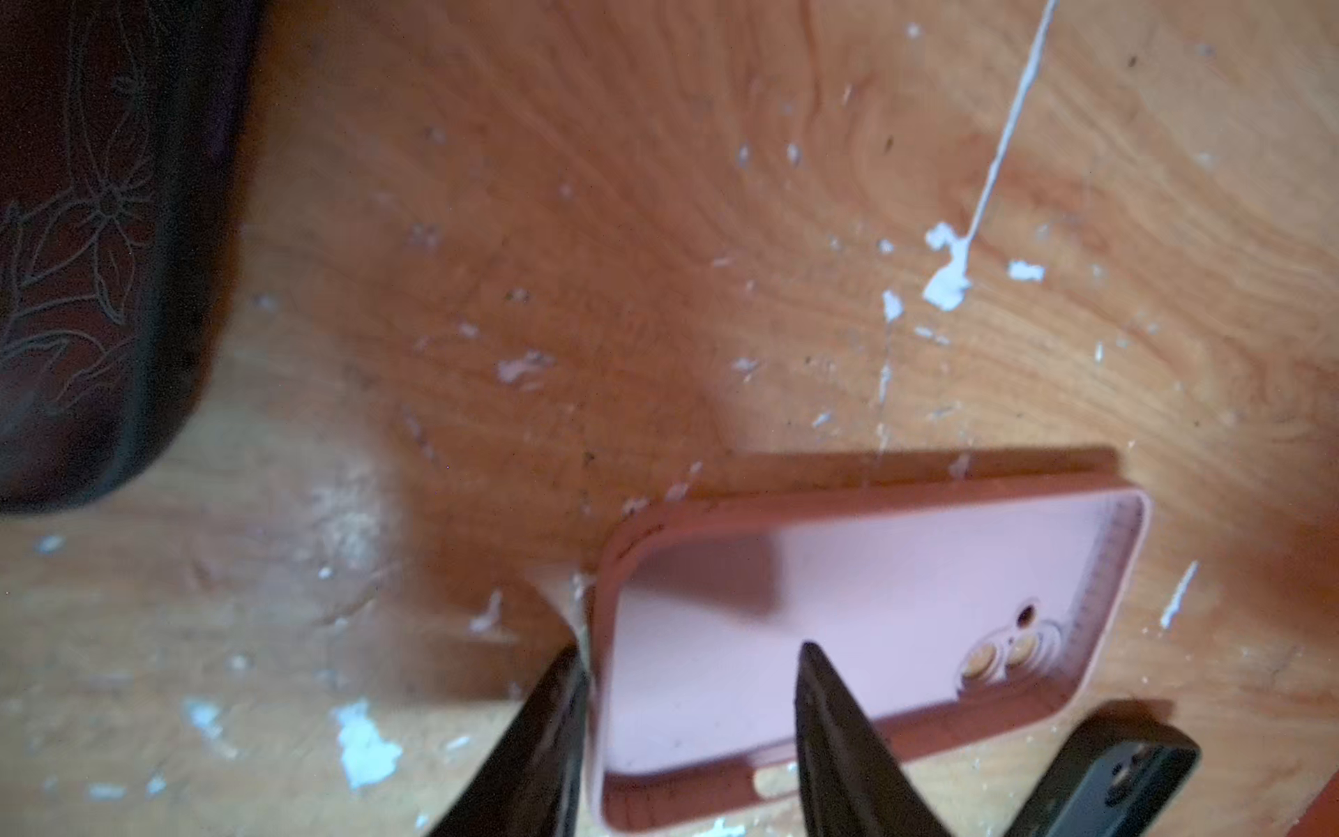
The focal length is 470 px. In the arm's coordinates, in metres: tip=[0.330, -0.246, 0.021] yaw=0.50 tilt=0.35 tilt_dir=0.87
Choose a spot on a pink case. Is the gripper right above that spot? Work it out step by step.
Pink case: at (869, 616)
Spot straight below the gripper: (666, 648)
Offset right in the picture ≈ 0.053 m
Offset up in the picture ≈ -0.007 m (measured parallel to the ground, though from here the point appears above the landing spot)
Picture right, in the arm's axes = (cos(yaw), sin(yaw)) = (cos(0.50), sin(0.50)) = (0.878, 0.479)
Picture up, in the arm's axes = (-sin(yaw), cos(yaw)) = (-0.479, 0.878)
Move = offset right * picture right + offset up * picture up = 0.053 * (0.878, 0.479) + (-0.007) * (-0.479, 0.878) = (0.050, 0.019) m
New position = tip + move = (0.330, -0.246) + (0.050, 0.019) = (0.380, -0.227) m
Distance to move = sqrt(0.050^2 + 0.019^2) = 0.053 m
Lined up (within 0.02 m)? 0.053 >= 0.02, so no
